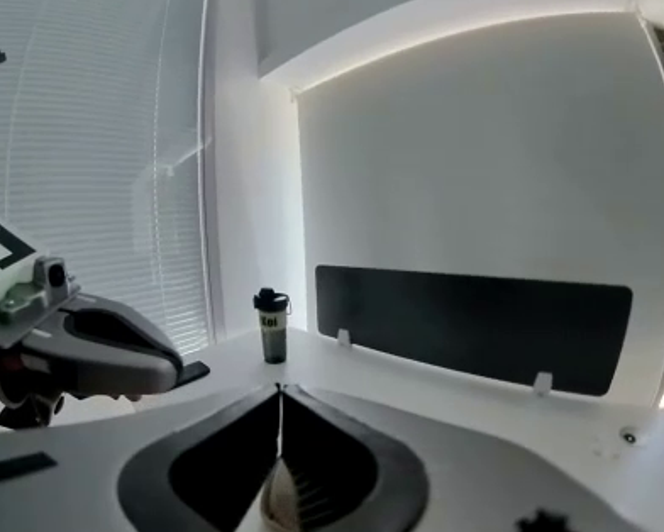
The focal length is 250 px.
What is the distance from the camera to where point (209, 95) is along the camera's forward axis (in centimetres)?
73.3

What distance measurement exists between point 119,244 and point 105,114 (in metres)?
0.402

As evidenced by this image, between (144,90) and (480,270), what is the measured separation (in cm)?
118.1

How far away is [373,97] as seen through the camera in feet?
2.728

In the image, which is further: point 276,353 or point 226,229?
point 226,229

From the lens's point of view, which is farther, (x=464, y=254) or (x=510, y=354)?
(x=464, y=254)

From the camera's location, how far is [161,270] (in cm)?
69.0

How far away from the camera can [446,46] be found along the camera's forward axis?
2.178 ft

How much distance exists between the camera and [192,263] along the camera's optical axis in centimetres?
77.1

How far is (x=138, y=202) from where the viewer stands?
612mm

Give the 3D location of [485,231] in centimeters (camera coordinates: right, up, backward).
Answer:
(45.1, 9.6, -71.3)

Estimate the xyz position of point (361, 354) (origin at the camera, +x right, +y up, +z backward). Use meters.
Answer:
(0.092, -0.264, -0.753)

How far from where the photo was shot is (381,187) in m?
0.869

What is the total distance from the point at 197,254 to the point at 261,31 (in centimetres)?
104.4

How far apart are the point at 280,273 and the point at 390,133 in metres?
0.682

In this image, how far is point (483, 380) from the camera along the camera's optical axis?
591mm

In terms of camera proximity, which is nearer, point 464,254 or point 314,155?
point 464,254

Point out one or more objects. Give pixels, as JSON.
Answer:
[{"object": "case", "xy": [280, 495]}]
